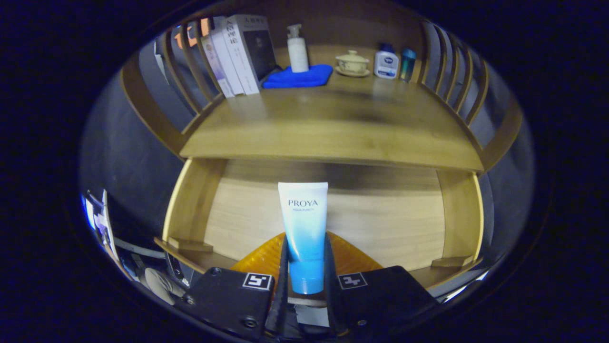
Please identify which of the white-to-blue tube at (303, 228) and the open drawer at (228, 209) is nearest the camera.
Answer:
white-to-blue tube
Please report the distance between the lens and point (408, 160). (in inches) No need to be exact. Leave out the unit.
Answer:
6
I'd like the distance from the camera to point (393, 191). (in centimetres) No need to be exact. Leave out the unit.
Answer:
25
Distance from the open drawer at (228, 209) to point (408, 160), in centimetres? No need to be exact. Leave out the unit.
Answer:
31
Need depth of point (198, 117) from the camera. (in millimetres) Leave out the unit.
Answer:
230
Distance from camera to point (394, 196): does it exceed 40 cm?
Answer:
No.
